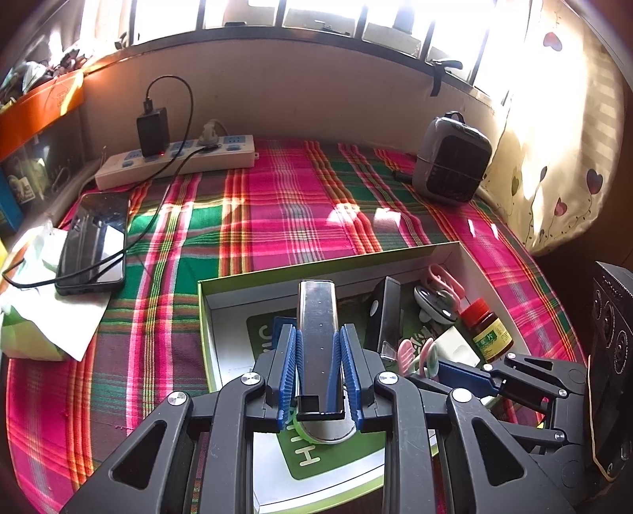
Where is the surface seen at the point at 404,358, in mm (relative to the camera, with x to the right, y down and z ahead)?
(57, 58, 142)

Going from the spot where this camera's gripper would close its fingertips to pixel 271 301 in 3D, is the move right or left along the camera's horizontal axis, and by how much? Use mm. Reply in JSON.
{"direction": "left", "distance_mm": 33}

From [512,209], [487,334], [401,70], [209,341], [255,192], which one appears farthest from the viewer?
[512,209]

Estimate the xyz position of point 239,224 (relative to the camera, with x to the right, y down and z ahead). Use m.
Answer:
(-0.076, -0.043, 0.231)

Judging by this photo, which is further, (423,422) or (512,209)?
(512,209)

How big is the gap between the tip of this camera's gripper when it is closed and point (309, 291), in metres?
0.023

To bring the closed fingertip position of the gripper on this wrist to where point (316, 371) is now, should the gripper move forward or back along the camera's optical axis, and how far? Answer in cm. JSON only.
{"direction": "back", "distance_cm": 2.6}

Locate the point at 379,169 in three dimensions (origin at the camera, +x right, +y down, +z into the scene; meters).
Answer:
(0.110, -0.170, 0.385)

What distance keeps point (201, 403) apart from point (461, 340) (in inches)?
7.16

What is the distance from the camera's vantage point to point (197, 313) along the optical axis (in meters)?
0.166

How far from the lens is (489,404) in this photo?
0.406 ft

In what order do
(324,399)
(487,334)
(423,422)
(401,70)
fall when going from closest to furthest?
(423,422), (324,399), (487,334), (401,70)

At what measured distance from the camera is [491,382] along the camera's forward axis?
11.1cm

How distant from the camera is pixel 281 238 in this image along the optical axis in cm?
23.2

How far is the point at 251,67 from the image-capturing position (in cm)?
29.8

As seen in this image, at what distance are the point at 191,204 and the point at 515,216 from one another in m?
0.663

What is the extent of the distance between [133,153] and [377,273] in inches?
15.60

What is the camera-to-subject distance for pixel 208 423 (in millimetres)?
63

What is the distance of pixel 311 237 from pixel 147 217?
188 mm

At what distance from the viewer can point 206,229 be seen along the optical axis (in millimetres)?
224

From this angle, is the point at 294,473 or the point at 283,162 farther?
the point at 283,162

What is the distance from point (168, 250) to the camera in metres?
0.200

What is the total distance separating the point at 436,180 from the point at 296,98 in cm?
27.9

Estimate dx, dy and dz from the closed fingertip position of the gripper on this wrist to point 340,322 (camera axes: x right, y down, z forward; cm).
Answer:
(1.9, 0.6, 5.2)

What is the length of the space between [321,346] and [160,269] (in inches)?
6.31

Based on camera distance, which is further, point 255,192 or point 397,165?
point 397,165

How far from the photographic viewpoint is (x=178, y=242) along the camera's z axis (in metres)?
0.207
